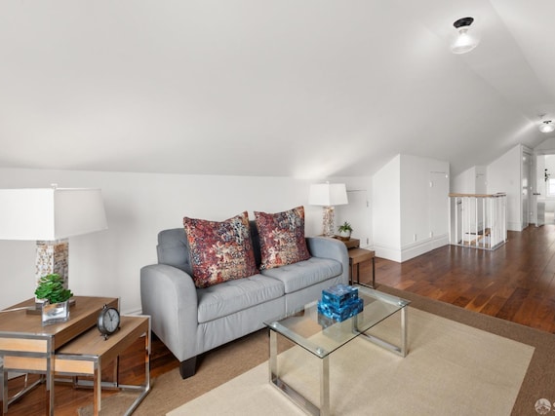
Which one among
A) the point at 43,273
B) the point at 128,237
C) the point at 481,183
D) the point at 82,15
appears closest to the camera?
the point at 82,15

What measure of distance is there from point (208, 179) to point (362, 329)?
203 cm

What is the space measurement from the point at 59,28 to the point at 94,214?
3.19ft

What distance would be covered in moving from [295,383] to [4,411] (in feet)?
4.92

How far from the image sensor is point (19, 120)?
70.0 inches

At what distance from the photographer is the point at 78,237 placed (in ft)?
7.75

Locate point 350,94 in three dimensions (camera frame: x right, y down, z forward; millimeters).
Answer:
(670, -1032, 2736)

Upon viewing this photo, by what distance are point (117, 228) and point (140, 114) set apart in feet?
3.34

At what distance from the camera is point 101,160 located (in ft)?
7.66

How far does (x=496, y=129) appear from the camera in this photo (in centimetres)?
539

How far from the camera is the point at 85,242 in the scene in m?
2.39

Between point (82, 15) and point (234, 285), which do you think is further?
point (234, 285)

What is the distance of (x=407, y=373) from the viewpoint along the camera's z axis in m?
1.89

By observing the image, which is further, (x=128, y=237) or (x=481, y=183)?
(x=481, y=183)

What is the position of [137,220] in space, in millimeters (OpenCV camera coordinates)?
(-1205, 109, 2654)

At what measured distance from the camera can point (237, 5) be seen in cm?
165

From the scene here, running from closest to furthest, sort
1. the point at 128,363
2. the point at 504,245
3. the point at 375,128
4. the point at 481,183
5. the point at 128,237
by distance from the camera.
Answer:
the point at 128,363, the point at 128,237, the point at 375,128, the point at 504,245, the point at 481,183

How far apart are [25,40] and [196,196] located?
1752 mm

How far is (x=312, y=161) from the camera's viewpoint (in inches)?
142

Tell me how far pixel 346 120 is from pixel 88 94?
2.23 m

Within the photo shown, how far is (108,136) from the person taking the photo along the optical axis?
2.14 m

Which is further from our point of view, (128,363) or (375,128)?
(375,128)

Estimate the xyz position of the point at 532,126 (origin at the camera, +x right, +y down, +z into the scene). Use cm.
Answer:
(532, -171, 612)
